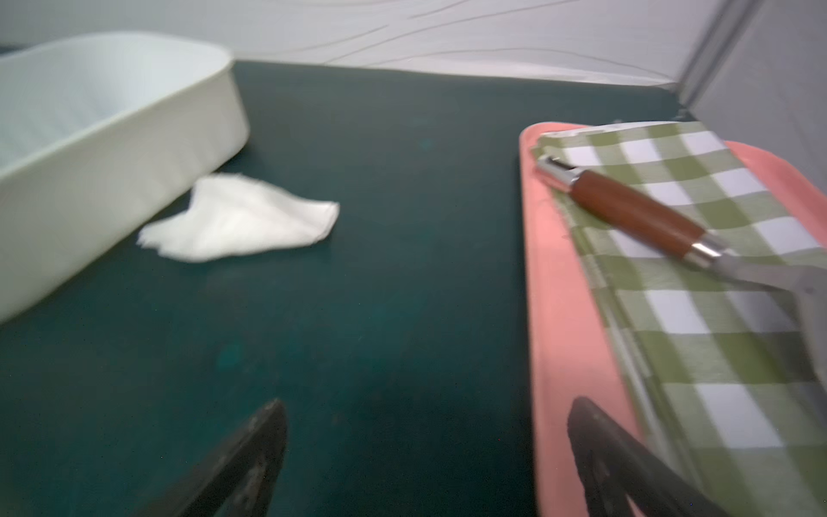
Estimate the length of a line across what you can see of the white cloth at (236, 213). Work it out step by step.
Real size ~ 5.2 cm
Opposite edges: (230, 174), (243, 254)
Size in the image = sqrt((243 - 230)**2 + (254 - 174)**2) = 81 px
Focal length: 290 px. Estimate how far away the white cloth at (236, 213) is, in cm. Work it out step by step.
Depth = focal length * real size / size in the image = 290 * 5.2 / 81 = 18.6 cm
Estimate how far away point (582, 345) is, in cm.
15.7
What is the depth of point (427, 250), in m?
0.21
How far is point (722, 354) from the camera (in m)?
0.15
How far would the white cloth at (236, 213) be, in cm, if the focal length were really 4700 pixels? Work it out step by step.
Depth = focal length * real size / size in the image = 4700 * 5.2 / 81 = 301.7 cm
